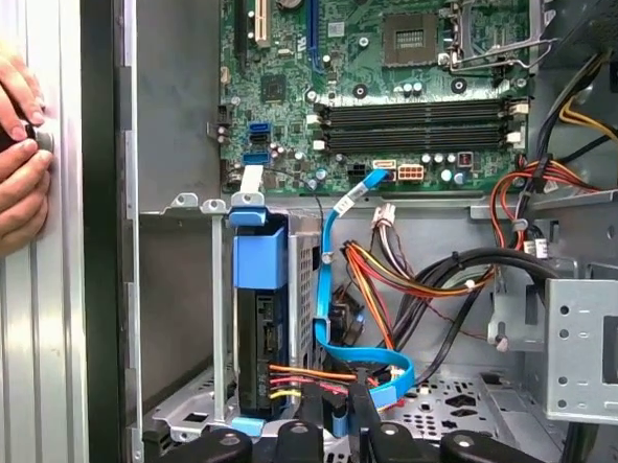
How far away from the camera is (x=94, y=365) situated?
0.21m

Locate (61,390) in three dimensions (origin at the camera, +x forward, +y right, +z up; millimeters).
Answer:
(414, -254, -163)

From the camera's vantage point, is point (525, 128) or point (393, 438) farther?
point (525, 128)

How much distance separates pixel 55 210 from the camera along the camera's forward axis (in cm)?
41.3

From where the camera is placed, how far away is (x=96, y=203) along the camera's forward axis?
20.5 cm

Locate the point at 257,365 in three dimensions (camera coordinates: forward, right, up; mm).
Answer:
(210, -26, -68)

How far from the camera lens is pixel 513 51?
300 mm

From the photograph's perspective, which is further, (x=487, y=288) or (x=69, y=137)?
(x=69, y=137)

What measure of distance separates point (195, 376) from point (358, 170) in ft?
0.65

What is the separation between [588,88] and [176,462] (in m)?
0.35

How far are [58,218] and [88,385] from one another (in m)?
0.27

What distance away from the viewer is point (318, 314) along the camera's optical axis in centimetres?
26.9

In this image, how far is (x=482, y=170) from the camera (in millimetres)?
314

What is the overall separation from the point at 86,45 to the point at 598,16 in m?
0.28

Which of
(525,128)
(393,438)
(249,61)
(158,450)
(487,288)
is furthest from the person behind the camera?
(249,61)

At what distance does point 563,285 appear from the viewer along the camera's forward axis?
0.563 ft

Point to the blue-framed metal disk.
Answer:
(261, 321)

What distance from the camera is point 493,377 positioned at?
324mm
